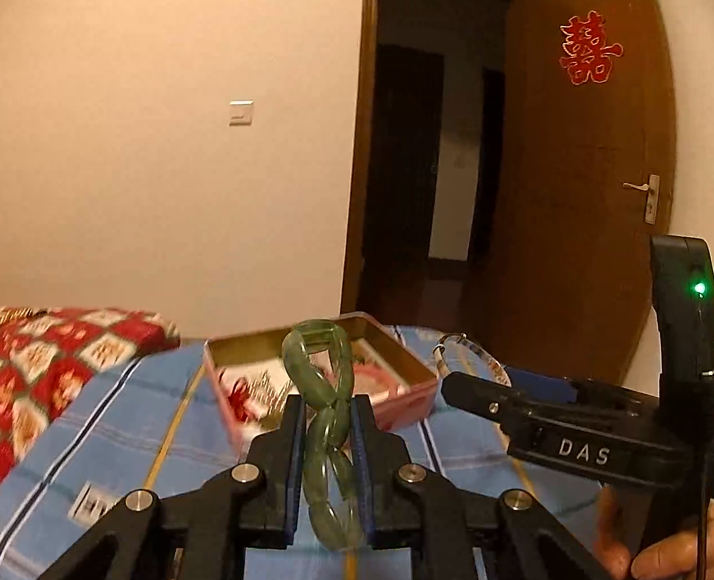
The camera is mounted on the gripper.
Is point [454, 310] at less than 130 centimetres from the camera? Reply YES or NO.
NO
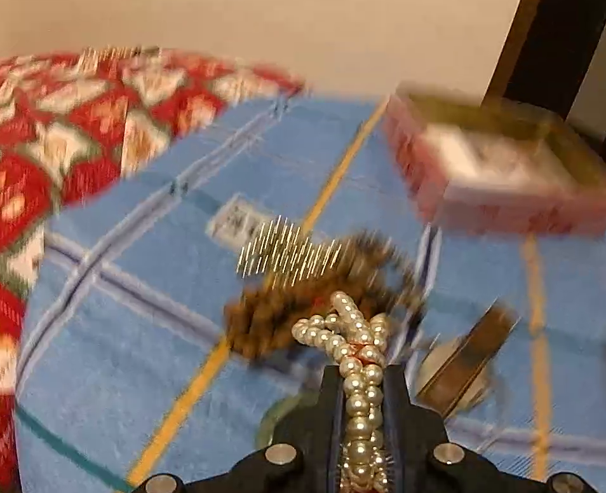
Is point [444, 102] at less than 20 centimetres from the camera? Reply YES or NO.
NO
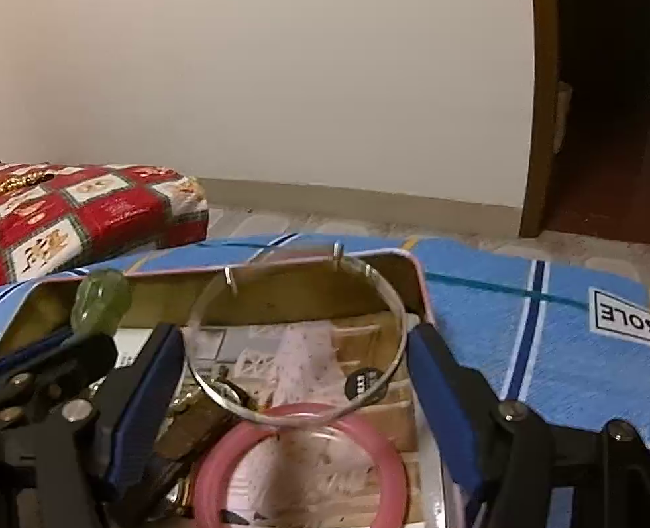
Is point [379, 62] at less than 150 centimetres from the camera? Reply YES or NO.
YES
